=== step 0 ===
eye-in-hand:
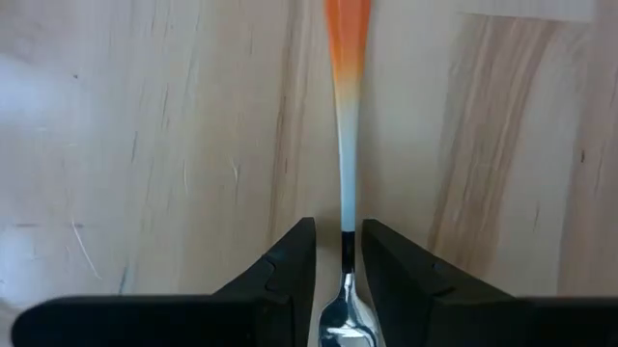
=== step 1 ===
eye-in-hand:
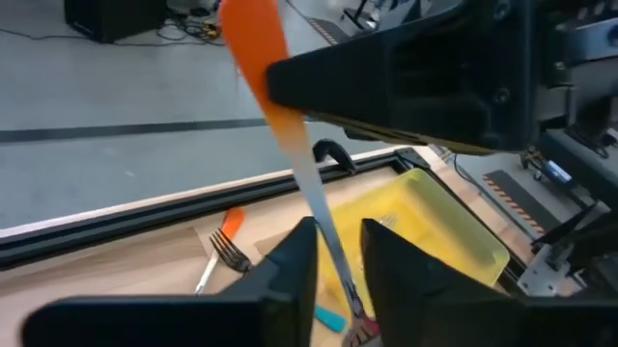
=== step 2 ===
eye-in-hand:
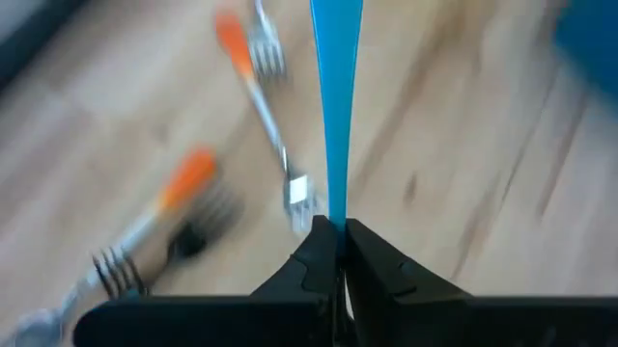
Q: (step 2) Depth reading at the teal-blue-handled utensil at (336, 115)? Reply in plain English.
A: 0.076 m from the camera.
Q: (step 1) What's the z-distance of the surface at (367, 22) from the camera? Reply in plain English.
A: That's 4.379 m.
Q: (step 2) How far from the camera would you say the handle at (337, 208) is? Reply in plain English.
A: 0.091 m.
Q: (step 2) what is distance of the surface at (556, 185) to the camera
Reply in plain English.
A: Maybe 0.297 m.
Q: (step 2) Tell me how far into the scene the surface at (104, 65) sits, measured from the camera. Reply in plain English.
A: About 0.222 m.
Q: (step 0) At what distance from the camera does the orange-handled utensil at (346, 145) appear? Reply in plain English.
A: It's roughly 0.097 m from the lens.
